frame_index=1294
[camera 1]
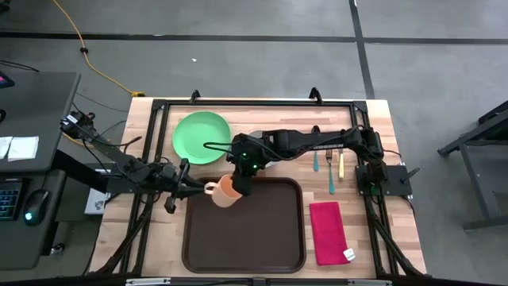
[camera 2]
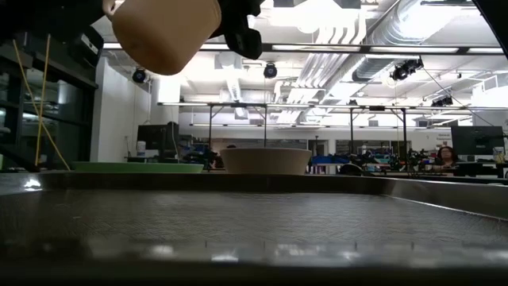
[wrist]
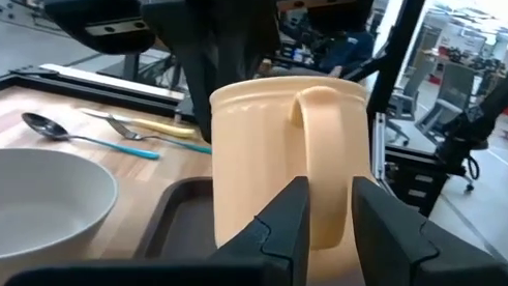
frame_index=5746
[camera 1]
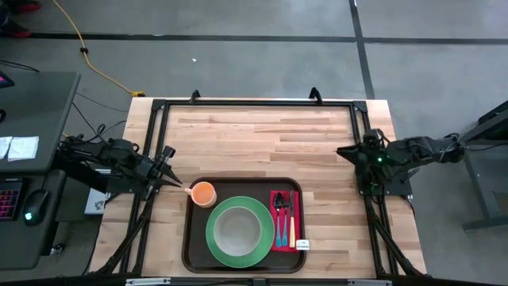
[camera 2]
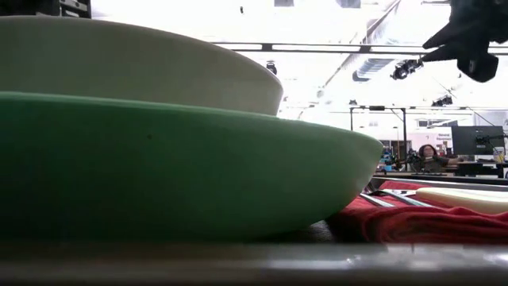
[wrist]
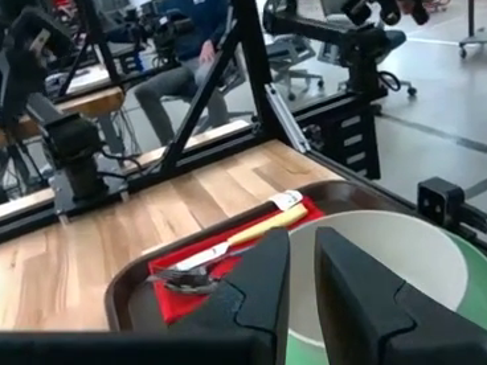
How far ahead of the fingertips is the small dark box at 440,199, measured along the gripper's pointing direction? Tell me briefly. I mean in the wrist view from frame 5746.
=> About 34.3 cm, forward only.
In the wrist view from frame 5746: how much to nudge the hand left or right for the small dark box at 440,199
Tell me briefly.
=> Should be 18.0 cm right.
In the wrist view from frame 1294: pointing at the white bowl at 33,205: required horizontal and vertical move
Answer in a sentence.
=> Correction is 30.6 cm left and 13.9 cm down.
